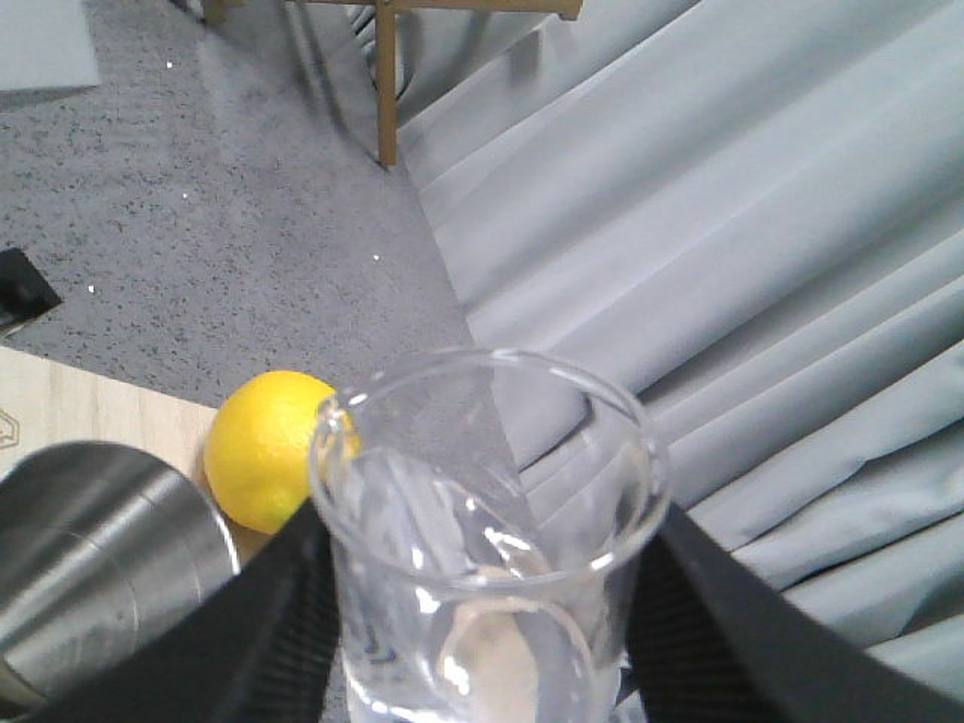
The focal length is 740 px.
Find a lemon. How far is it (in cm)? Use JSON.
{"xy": [259, 437], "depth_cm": 30.2}
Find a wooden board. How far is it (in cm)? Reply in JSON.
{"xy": [54, 402], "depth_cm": 29.5}
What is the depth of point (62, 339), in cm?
34.0
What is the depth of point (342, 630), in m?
0.113
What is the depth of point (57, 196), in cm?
39.0
